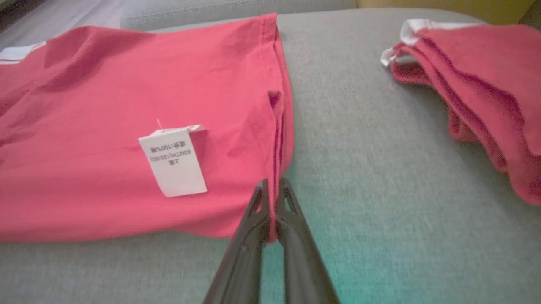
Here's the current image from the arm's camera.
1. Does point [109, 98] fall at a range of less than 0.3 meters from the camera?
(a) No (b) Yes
b
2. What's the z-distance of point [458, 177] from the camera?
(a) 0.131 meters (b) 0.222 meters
a
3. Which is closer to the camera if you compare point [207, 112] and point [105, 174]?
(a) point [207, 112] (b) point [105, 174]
b
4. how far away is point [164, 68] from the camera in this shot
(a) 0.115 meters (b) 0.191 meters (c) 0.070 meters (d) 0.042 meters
b
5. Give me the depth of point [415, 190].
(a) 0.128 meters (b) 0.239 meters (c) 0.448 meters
a
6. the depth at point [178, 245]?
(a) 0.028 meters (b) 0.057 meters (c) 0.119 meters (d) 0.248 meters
c
